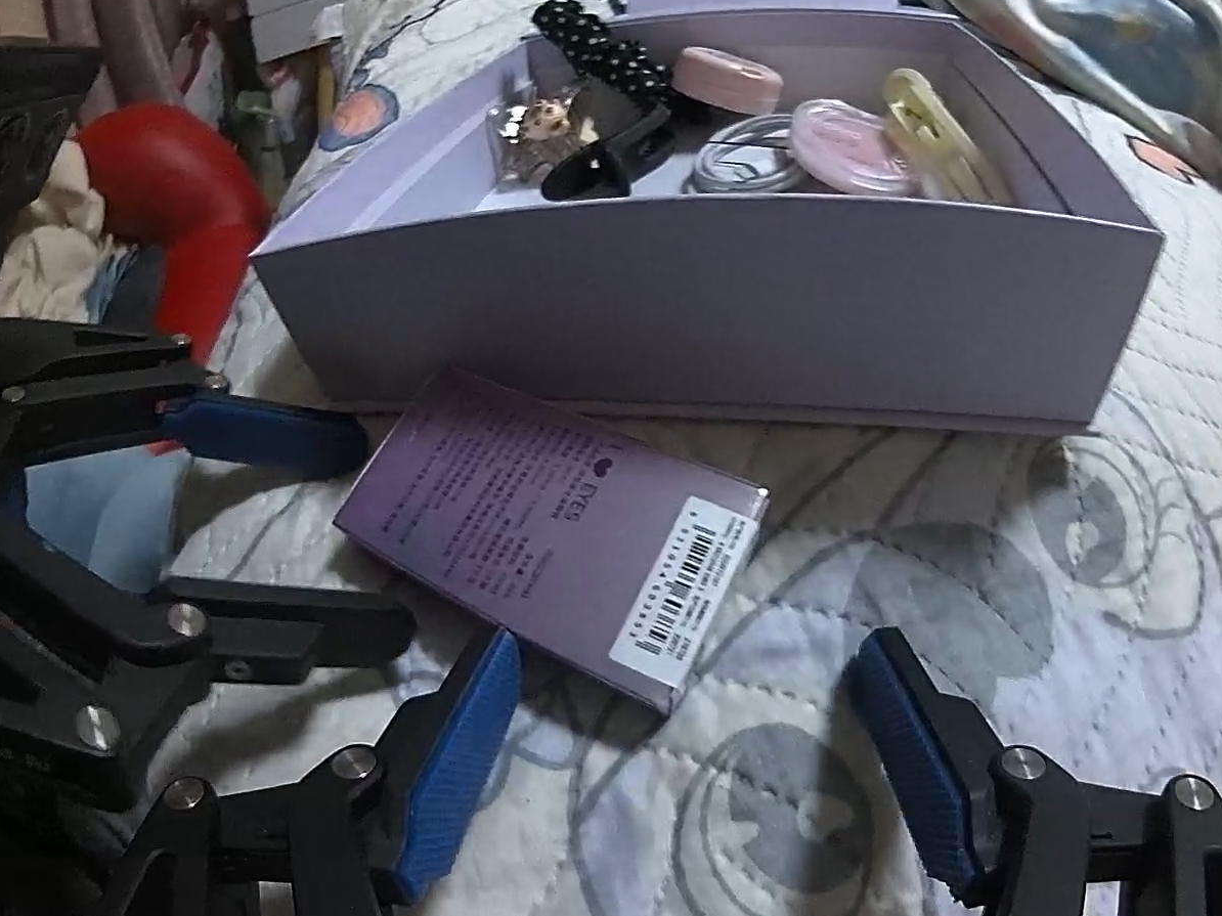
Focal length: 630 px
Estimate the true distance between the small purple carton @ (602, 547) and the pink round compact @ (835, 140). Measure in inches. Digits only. 7.0
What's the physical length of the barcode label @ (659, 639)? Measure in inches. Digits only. 1.4
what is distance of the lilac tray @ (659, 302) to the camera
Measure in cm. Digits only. 13.0
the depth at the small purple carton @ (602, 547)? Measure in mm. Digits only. 125
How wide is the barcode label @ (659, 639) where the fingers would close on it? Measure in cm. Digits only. 1.4
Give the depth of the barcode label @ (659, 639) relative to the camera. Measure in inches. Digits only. 4.5
